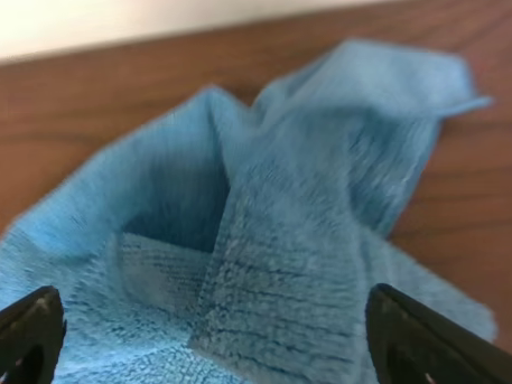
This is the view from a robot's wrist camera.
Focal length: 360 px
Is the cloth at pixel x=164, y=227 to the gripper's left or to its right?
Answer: left
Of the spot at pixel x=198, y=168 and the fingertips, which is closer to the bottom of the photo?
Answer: the fingertips
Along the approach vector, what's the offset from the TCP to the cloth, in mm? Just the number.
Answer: 74
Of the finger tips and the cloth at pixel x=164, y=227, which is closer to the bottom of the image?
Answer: the finger tips
